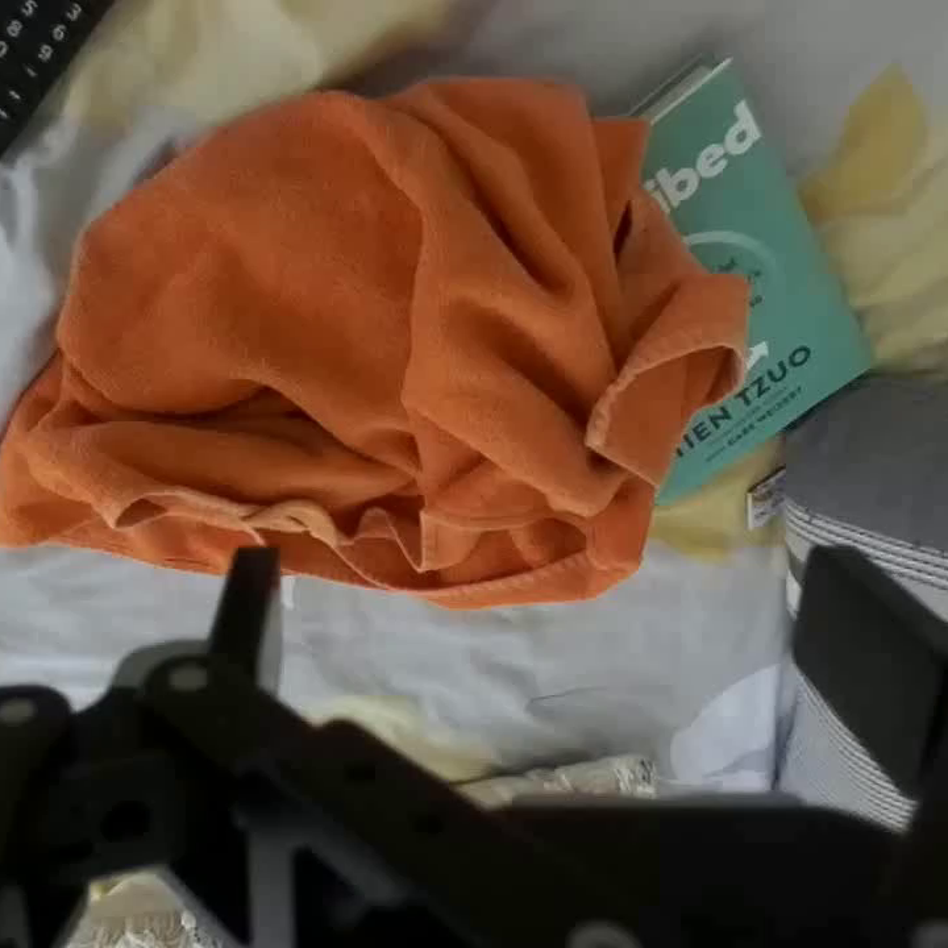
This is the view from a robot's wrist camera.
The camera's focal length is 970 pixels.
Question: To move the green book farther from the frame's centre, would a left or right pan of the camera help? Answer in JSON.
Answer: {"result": "left"}

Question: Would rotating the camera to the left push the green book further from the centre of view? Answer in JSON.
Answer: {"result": "yes"}

